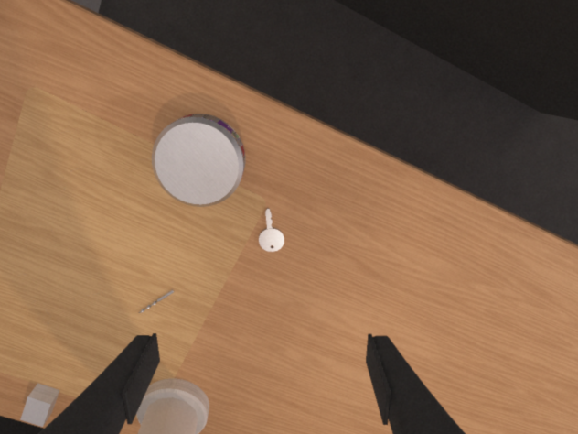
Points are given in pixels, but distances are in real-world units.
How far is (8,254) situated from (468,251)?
0.51 metres

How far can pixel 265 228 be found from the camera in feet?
1.42

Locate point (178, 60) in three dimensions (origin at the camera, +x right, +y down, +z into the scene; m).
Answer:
(-0.101, -0.143, 0.369)

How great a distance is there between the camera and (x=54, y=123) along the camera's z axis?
38.6 centimetres

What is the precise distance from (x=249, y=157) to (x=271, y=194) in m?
0.04

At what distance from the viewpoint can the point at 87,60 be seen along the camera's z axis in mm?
367

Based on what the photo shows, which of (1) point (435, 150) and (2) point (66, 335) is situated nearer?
(2) point (66, 335)

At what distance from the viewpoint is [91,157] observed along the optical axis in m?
0.40

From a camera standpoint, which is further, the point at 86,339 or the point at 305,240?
the point at 86,339

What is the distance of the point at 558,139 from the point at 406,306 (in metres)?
1.21

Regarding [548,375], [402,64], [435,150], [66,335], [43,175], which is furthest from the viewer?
[435,150]

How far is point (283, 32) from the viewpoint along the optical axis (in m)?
1.21

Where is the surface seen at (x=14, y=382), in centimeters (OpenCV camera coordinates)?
(-35.0, 21.1, 50.0)

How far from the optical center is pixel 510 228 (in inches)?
17.24

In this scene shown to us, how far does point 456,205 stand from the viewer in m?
0.43

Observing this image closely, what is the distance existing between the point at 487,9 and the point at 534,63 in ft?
0.79

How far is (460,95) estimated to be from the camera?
128.5cm
